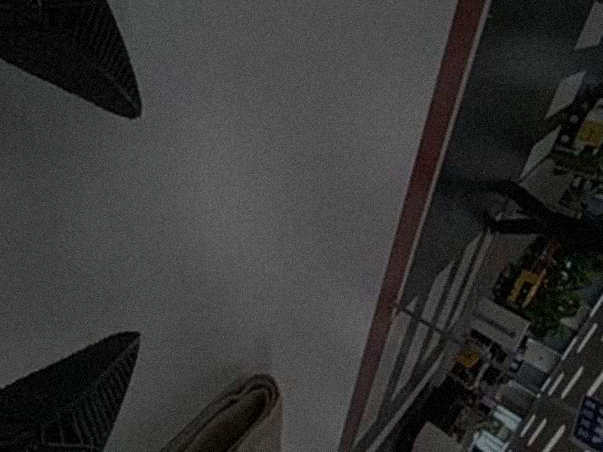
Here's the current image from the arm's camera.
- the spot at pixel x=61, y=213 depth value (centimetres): 20.7
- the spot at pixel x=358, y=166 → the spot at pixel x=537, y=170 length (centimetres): 738.5
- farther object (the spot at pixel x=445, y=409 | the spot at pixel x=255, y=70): spot at pixel x=445, y=409
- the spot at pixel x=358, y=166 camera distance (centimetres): 42.5
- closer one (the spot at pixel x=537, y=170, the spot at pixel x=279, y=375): spot at pixel x=279, y=375
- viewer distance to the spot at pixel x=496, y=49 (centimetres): 298.5
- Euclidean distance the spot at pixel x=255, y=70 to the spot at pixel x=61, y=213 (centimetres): 14.4
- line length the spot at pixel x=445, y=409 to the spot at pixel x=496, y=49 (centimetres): 734.4
